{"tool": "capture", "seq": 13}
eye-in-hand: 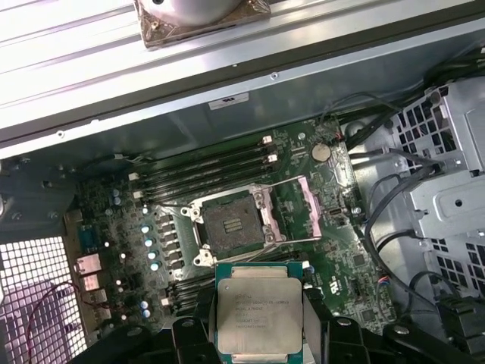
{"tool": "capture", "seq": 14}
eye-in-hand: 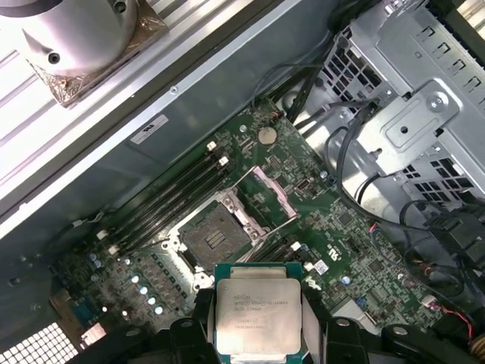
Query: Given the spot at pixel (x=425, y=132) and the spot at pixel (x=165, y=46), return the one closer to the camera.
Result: spot at pixel (x=425, y=132)
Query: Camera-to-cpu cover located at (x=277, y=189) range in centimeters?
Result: 32.3
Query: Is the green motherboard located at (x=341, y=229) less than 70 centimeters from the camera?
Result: Yes
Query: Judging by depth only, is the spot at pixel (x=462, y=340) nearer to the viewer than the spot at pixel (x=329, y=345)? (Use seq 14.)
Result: No
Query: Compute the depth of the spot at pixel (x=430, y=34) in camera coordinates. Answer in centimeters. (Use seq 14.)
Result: 25.1
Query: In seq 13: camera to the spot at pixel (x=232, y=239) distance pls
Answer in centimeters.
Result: 32.3
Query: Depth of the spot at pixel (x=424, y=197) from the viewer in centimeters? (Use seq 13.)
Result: 24.5
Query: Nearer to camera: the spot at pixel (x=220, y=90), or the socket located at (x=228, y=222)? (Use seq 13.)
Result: spot at pixel (x=220, y=90)
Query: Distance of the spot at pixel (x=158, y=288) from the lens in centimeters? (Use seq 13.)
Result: 32.3
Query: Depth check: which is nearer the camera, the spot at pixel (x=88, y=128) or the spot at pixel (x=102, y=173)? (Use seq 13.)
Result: spot at pixel (x=88, y=128)
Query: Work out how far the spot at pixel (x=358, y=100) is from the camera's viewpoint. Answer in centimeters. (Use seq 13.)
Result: 31.8
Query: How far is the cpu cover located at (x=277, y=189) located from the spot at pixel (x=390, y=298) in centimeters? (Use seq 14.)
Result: 16.6
